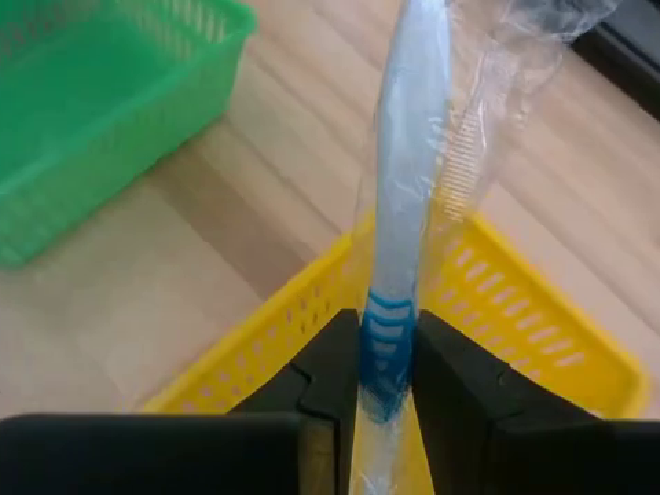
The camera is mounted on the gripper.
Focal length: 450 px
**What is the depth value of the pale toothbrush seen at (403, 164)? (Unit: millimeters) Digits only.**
86

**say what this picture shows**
a gripper holding a plastic-wrapped pale blue item above a yellow basket, with a green basket nearby.

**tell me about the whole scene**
a black gripper is holding a slim, pale blue item in clear plastic wrap. below it is a yellow plastic basket with slotted sides, and a green basket sits off to the upper left. everything is on a light wood-look surface, with part of something black in the top right corner.

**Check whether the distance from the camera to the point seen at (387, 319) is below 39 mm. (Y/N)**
N

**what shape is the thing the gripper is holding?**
long and thin

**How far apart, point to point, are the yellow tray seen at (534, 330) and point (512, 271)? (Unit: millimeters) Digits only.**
26

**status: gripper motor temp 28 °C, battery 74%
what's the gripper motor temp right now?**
the gripper motor is at 28 °c.

